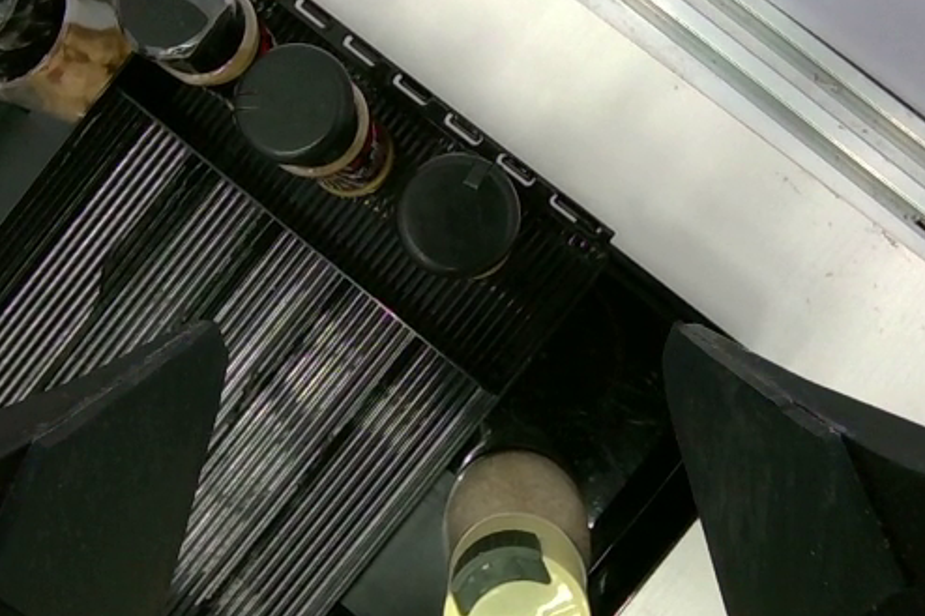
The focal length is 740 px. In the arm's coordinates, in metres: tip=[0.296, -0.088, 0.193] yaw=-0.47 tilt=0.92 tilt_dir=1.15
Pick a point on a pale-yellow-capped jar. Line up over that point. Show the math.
Pale-yellow-capped jar: pixel (517, 609)
Spot straight below the gripper: (475, 307)
Offset right in the picture ≈ 0.017 m
Offset up in the picture ≈ -0.090 m
Picture right, in the arm's axes = (cos(yaw), sin(yaw)) = (cos(-0.47), sin(-0.47)) = (0.892, -0.453)
Picture up, in the arm's axes = (-sin(yaw), cos(yaw)) = (0.453, 0.892)
Move = offset right × picture right + offset up × picture up = 0.017 × (0.892, -0.453) + (-0.090) × (0.453, 0.892) = (-0.026, -0.088) m
New position = tip + move = (0.296, -0.088) + (-0.026, -0.088) = (0.270, -0.176) m
Length of the move = √((-0.026)² + (-0.088)²) = 0.092 m
Lined up before the move (within 0.02 m)? 0.092 ≥ 0.02, so no
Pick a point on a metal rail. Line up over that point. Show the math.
Metal rail: pixel (748, 53)
Spot straight below the gripper: (475, 307)
Offset right in the picture ≈ 0.133 m
Offset up in the picture ≈ 0.122 m
Picture right, in the arm's axes = (cos(yaw), sin(yaw)) = (cos(-0.47), sin(-0.47)) = (0.892, -0.453)
Picture up, in the arm's axes = (-sin(yaw), cos(yaw)) = (0.453, 0.892)
Move = offset right × picture right + offset up × picture up = 0.133 × (0.892, -0.453) + 0.122 × (0.453, 0.892) = (0.174, 0.049) m
New position = tip + move = (0.296, -0.088) + (0.174, 0.049) = (0.470, -0.039) m
Length of the move = √(0.174² + 0.049²) = 0.181 m
Lined up before the move (within 0.02 m)? 0.181 ≥ 0.02, so no
